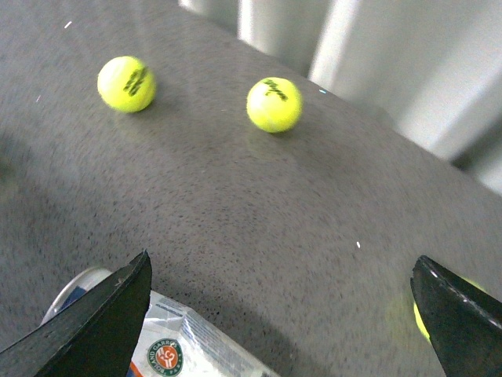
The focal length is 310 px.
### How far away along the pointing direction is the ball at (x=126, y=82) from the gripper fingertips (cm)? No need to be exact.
I'd say 32 centimetres.

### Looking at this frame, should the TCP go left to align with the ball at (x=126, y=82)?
yes

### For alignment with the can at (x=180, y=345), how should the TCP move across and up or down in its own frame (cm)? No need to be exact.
Go 6 centimetres left and 15 centimetres down.

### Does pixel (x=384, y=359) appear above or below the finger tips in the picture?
In the picture, pixel (x=384, y=359) is below the finger tips.

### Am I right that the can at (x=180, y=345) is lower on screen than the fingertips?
Yes.

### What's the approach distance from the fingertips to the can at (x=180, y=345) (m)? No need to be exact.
Looks like 0.07 metres.

